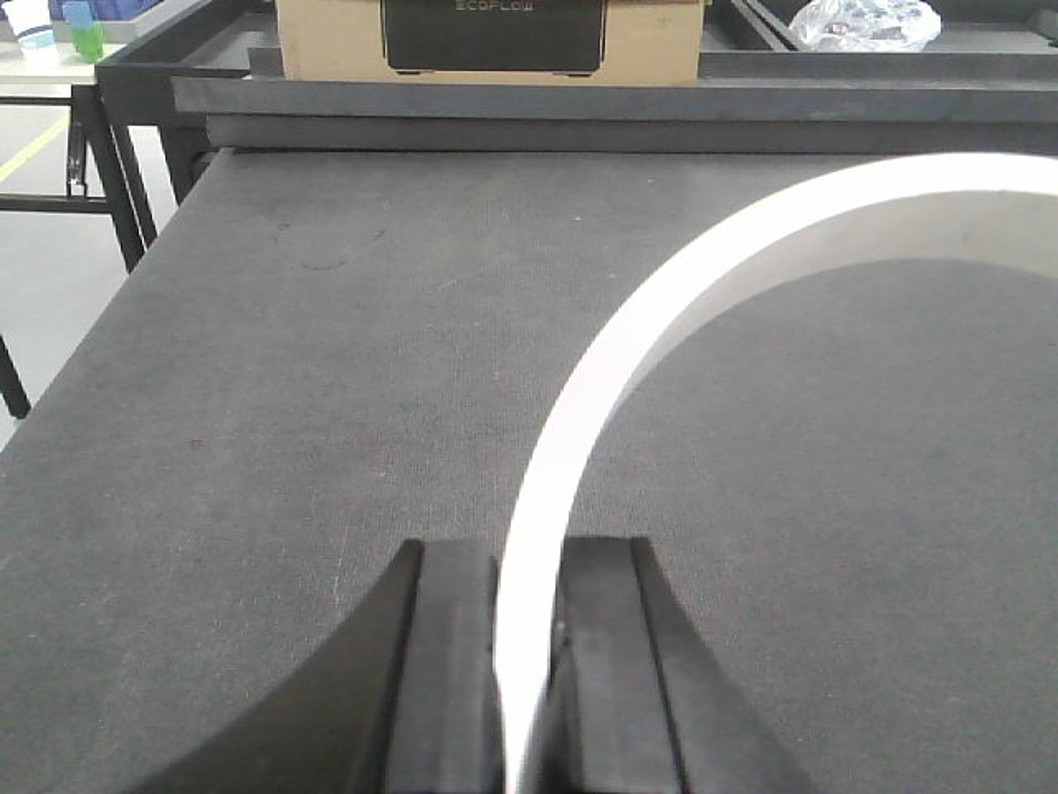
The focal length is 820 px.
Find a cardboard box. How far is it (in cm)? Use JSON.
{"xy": [526, 42], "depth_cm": 91.0}
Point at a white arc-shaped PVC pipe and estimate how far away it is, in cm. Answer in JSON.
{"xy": [979, 207], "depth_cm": 12.8}
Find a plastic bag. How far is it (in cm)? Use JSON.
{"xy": [835, 28], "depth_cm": 168.9}
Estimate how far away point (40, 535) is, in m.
0.474
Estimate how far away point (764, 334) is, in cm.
65.1
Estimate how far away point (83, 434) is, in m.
0.548
